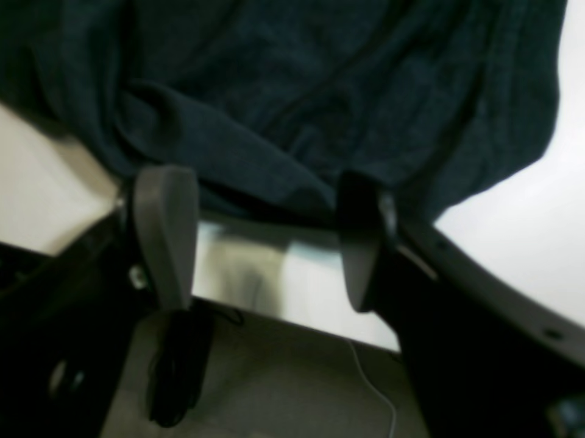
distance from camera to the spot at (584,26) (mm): 150
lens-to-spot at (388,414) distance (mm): 849
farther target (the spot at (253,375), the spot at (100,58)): spot at (253,375)
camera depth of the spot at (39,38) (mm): 133
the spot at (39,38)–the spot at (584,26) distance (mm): 232
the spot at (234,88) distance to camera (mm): 131
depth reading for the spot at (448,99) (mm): 146
